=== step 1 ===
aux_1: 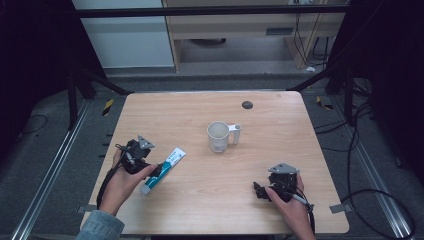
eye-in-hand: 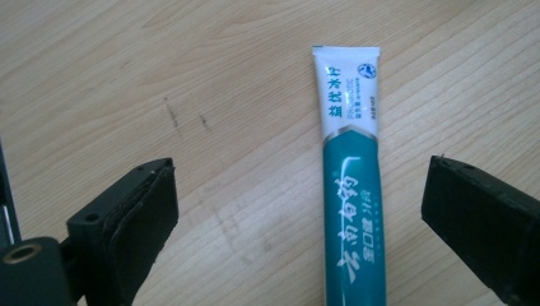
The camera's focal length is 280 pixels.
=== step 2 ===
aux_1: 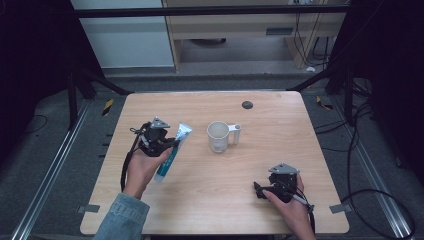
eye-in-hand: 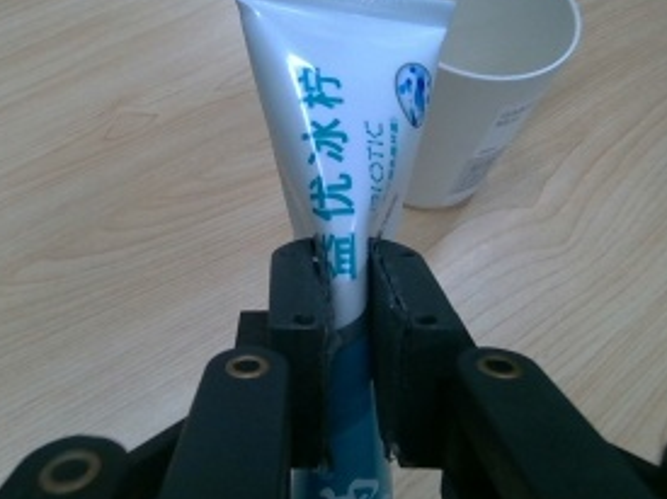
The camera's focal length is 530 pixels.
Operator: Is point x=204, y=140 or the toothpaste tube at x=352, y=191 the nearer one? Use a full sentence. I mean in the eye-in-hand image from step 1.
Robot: Weighing point x=204, y=140 against the toothpaste tube at x=352, y=191 for camera distance, the nearer is the toothpaste tube at x=352, y=191.
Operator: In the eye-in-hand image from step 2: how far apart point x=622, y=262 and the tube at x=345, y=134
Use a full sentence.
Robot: The distance of point x=622, y=262 from the tube at x=345, y=134 is about 9.1 in.
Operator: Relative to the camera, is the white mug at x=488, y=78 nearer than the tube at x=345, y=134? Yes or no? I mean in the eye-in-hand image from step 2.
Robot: No
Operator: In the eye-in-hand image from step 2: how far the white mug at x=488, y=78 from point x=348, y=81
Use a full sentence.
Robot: The 3D distance between the white mug at x=488, y=78 and point x=348, y=81 comes to 4.4 in.
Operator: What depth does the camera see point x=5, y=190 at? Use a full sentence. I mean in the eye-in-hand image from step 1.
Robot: The distance between the lens and point x=5, y=190 is 9.1 in.
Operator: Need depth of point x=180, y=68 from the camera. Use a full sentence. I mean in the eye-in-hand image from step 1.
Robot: In camera coordinates, point x=180, y=68 has a depth of 9.0 in.
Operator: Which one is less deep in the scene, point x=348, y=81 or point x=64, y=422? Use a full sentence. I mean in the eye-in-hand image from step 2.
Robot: Comparing how far point x=348, y=81 and point x=64, y=422 are from the camera, the nearer is point x=348, y=81.
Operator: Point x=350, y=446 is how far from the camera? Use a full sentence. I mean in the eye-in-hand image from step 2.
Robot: Point x=350, y=446 sits 3.6 in from the camera.
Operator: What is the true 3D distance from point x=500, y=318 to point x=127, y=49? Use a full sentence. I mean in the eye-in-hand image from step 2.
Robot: In the real scene, point x=500, y=318 and point x=127, y=49 are separated by 10.2 in, point to point.
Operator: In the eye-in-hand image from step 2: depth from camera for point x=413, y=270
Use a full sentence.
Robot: The camera sees point x=413, y=270 at a depth of 3.7 in.
